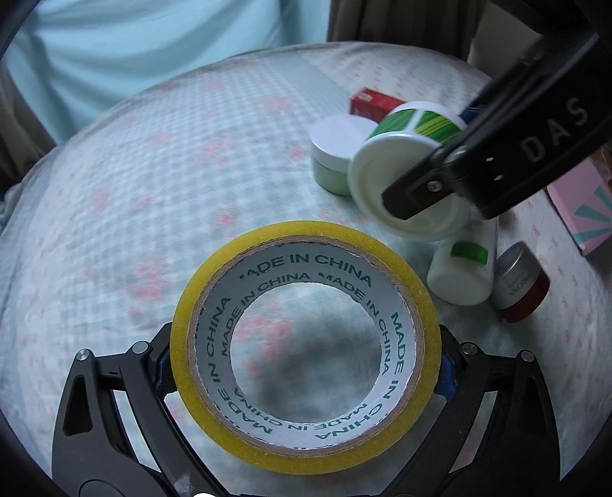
Camera-to-pixel x=440, y=181 range?
Answer:
Approx. 9.3cm.
I'd like to know which is nearer the camera: pixel x=307, y=135 or pixel x=386, y=75.
Answer:
Pixel x=307, y=135.
Is pixel x=206, y=359 nearer than 20cm to the camera or not? Write 1 for yes and 0 for no.
Answer:
1
Find the real distance, not the image one, between pixel x=386, y=75 and pixel x=307, y=135.
Answer:
Approx. 27.7cm.
